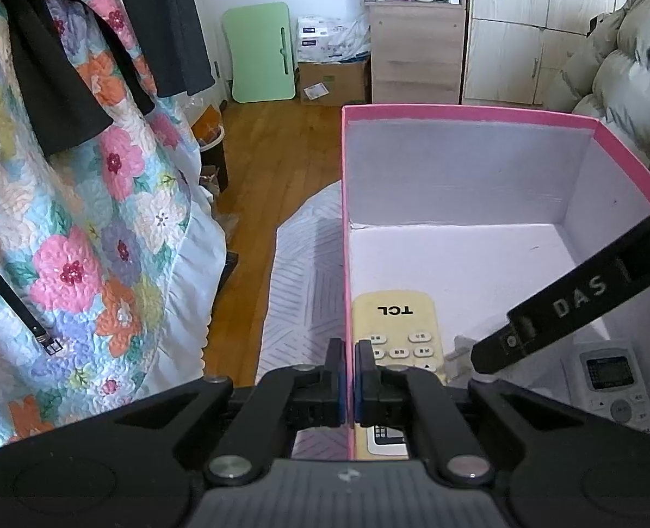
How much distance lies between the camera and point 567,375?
22.2 centimetres

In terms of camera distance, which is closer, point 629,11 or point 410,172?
point 410,172

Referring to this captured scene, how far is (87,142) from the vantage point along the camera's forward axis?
0.716 meters

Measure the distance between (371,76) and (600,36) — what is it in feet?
4.233

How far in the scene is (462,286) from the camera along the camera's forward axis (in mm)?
291

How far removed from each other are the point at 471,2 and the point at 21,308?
6.423ft

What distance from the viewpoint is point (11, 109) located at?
0.464m

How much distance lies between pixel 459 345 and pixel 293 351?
110mm

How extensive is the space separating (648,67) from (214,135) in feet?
4.767

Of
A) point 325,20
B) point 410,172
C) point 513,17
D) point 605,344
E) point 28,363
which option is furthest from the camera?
point 325,20

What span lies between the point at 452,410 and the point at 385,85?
80.94 inches

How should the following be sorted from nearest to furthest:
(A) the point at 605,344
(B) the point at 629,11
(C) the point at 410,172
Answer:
(A) the point at 605,344
(C) the point at 410,172
(B) the point at 629,11

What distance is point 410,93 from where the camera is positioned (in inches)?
74.86

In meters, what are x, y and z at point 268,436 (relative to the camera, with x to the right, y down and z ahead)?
(-0.011, 0.031, 0.069)

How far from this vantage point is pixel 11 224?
19.09 inches

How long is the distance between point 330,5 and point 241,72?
66.7cm

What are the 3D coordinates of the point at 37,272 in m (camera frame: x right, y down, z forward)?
(-0.476, 0.016, 0.549)

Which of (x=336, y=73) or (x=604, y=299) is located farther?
(x=336, y=73)

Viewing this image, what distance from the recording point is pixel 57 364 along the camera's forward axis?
62.1 cm

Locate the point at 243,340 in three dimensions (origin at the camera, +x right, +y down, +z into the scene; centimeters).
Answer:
(-23.4, 21.9, 113.6)

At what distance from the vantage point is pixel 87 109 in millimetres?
636

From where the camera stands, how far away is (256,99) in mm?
2311

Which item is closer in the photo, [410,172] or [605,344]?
[605,344]
